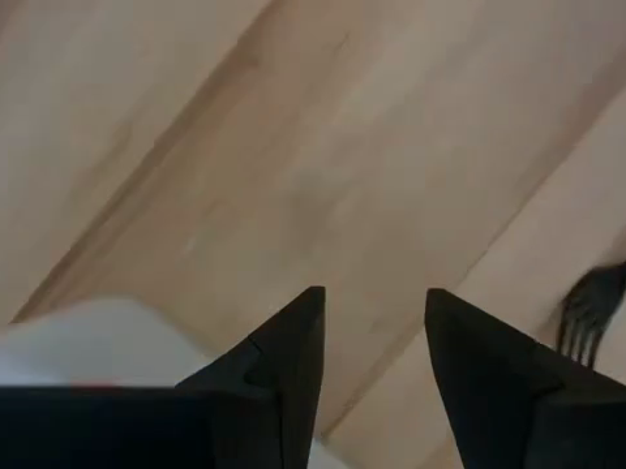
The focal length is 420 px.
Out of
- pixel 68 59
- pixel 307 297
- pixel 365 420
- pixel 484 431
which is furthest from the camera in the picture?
pixel 365 420

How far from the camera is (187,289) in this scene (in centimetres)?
18.1

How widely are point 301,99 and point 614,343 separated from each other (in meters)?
0.19

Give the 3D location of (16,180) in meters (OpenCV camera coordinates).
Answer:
(-0.114, -0.021, 0.171)

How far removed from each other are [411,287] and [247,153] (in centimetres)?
9.2

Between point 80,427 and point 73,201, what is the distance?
0.523ft

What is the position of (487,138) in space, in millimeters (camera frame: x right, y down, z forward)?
(77, -42, 181)

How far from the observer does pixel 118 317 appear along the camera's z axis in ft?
0.59

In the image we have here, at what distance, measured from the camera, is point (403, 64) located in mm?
174

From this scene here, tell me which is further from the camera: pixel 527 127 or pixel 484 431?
pixel 527 127

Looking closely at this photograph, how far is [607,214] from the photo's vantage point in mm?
189

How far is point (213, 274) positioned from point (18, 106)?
0.10 meters

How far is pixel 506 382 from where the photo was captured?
6.4cm

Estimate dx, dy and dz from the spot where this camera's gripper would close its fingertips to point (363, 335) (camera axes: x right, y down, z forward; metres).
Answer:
(0.005, 0.025, 0.081)

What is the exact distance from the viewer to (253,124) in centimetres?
17.4

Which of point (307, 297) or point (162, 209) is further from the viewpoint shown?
point (162, 209)

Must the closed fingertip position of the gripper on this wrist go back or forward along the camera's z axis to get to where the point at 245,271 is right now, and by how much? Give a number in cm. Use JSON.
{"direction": "forward", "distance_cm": 7.3}

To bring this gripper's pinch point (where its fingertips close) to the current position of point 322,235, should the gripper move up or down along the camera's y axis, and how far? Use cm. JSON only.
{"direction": "up", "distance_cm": 2.0}

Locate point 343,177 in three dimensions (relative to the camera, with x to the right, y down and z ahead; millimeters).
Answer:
(13, -24, 179)

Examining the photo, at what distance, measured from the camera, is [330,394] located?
192mm

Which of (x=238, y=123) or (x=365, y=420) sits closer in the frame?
(x=238, y=123)

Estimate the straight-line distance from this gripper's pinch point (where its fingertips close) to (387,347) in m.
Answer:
0.09

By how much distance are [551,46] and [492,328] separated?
0.16 meters

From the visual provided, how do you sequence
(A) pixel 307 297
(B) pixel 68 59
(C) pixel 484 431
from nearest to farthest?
(C) pixel 484 431 < (A) pixel 307 297 < (B) pixel 68 59

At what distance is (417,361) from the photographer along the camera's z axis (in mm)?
192

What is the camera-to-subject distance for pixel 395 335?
190 mm

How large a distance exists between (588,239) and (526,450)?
0.17 metres
